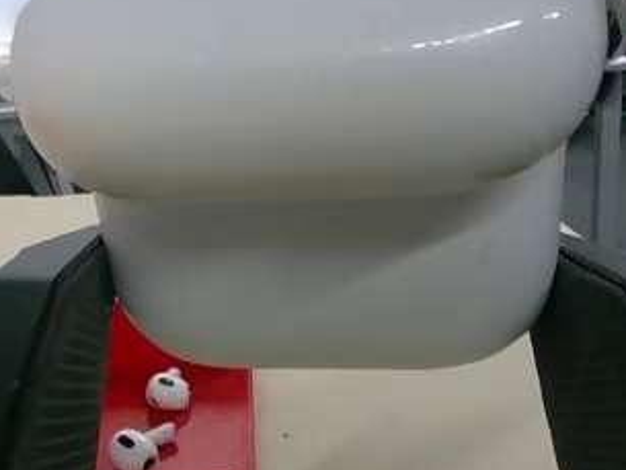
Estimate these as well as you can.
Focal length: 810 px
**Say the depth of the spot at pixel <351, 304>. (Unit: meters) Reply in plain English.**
The spot at pixel <351, 304> sits 0.086 m from the camera.

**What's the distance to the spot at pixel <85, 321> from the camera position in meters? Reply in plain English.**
The spot at pixel <85, 321> has a depth from the camera of 0.085 m.

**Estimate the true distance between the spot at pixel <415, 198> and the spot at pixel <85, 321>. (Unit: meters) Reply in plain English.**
In the real scene, the spot at pixel <415, 198> and the spot at pixel <85, 321> are separated by 0.037 m, point to point.

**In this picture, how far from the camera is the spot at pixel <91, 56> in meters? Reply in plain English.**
From the lens, the spot at pixel <91, 56> is about 0.073 m away.

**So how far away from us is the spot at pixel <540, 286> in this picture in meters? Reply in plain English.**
The depth of the spot at pixel <540, 286> is 0.088 m.

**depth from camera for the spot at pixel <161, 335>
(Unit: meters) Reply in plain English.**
From the lens, the spot at pixel <161, 335> is about 0.093 m away.

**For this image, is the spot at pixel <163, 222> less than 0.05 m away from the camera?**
No.

